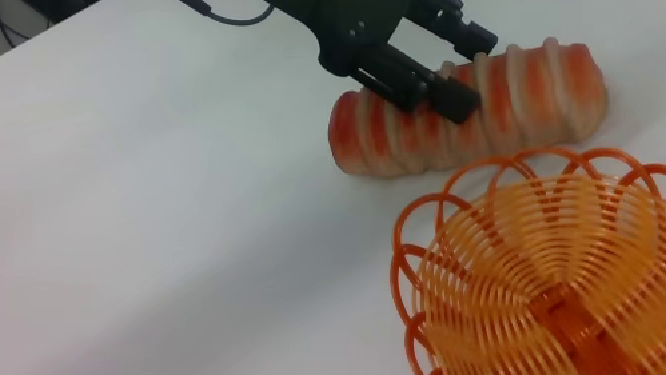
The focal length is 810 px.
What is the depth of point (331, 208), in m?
0.44
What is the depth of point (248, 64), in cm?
60.7
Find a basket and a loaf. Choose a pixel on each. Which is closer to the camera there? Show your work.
Basket: at (589, 282), depth ≈ 32.5 cm
Loaf: at (535, 87), depth ≈ 40.3 cm
Depths: 32.5 < 40.3
Closer: basket
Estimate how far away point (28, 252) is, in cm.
51.8
